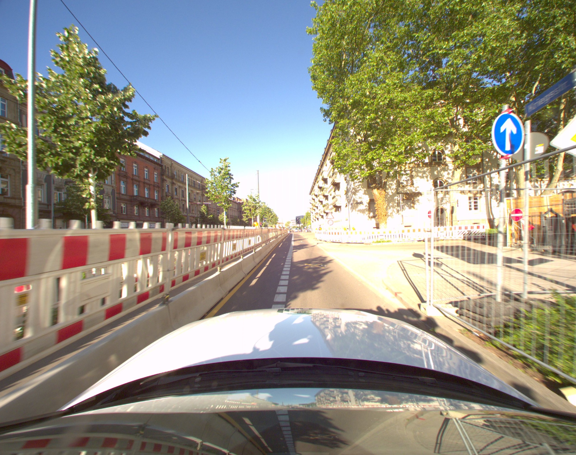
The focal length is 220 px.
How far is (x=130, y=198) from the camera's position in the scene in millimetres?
38499

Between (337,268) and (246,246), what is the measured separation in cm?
348

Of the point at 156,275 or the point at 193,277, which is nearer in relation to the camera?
the point at 156,275

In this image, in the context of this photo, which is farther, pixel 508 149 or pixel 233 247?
pixel 233 247

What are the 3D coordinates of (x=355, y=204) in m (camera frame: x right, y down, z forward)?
(6.84, -2.33, 23.45)

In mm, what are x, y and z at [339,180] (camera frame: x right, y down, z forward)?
(6491, -6069, 29229)

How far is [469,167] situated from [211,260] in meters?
29.0

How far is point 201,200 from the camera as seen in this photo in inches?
2676

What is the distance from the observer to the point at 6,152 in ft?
14.1

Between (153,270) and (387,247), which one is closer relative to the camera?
(153,270)

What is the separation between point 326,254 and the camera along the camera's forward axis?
1270cm

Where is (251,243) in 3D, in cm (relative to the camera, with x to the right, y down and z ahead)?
(-168, 72, 895)

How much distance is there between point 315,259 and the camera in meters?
10.5

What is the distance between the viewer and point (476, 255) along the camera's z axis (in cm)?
928

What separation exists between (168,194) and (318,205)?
36704mm

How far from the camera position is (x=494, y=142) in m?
3.01

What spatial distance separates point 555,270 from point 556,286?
6.73ft

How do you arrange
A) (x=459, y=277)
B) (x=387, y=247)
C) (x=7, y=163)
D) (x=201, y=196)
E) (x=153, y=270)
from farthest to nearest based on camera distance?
(x=201, y=196), (x=7, y=163), (x=387, y=247), (x=459, y=277), (x=153, y=270)

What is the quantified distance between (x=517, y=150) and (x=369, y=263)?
640cm

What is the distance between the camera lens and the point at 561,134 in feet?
6.91

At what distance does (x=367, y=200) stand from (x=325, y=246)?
368 inches

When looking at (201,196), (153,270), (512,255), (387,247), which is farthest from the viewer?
(201,196)

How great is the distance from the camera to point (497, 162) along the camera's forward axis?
23.2 metres
